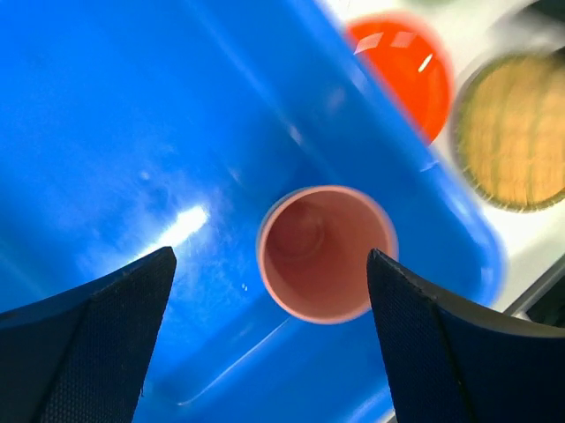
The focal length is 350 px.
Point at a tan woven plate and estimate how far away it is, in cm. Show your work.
Position in the image: (510, 114)
Endpoints: (510, 56), (510, 209)
Size in the image = 209 - 56 = 153 px
Real size ≈ 16.7 cm
Distance = focal length × real size / size in the image = 350 × 16.7 / 153 = 38.2 cm
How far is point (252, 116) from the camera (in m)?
0.354
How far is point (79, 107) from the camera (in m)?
0.332
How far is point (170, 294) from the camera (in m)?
0.363
